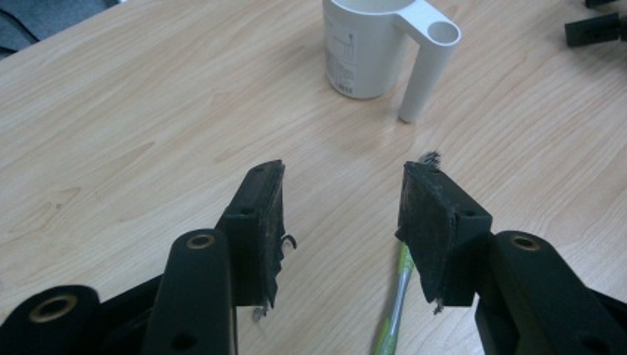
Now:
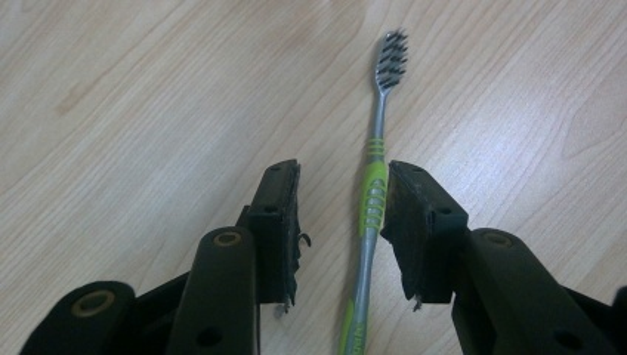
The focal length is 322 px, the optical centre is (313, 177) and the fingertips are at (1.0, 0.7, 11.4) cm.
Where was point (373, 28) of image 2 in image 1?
[419, 149]
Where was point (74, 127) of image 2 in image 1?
[222, 171]
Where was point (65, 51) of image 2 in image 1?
[229, 128]
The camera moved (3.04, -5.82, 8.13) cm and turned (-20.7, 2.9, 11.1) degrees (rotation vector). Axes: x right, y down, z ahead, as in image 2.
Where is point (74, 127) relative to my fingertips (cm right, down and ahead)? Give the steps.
Match in image 1: (222, 171)
Lens distortion: small
With the camera's turn undone = (222, 171) rotated by (20.7, -2.9, -11.1) degrees = (186, 70)
Disparity in x = 186 - 74 = 112 px
Pixels from centre = 186 - 313 = -127 px
Depth = (focal length * move right - pixels from centre * move ahead) / disparity = (322 * 3.04 - (-127) * 8.13) / 112 = (978.88 - (-1032.51)) / 112 = 2011.39 / 112 = 18.0 cm
Right of the camera = (x - centre x) * depth / focal length = (74 - 313) * 18.0 / 322 = -13.4 cm
Down from the camera = (y - centre y) * depth / focal length = (127 - 177) * 18.0 / 322 = -2.8 cm
Offset = (right, down, depth) - fingertips = (-13.4, -2.8, 18.0) - (1.0, 0.7, 11.4) = (-14.4, -3.5, 6.6) cm
Between the fingers? no
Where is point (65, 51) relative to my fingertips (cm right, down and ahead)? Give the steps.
Match in image 1: (229, 128)
Lens distortion: small
With the camera's turn undone = (229, 128) rotated by (20.7, -2.9, -11.1) degrees = (178, 17)
Disparity in x = 178 - 65 = 113 px
Pixels from centre = 178 - 313 = -135 px
Depth = (focal length * move right - pixels from centre * move ahead) / disparity = (322 * 3.04 - (-135) * 8.13) / 113 = (978.88 - (-1097.55)) / 113 = 2076.43 / 113 = 18.4 cm
Right of the camera ≈ -14.3 cm
Down from the camera ≈ -7.3 cm
Offset = (right, down, depth) - fingertips = (-14.3, -7.3, 18.4) - (1.0, 0.7, 11.4) = (-15.3, -8.0, 7.0) cm
Between the fingers? no
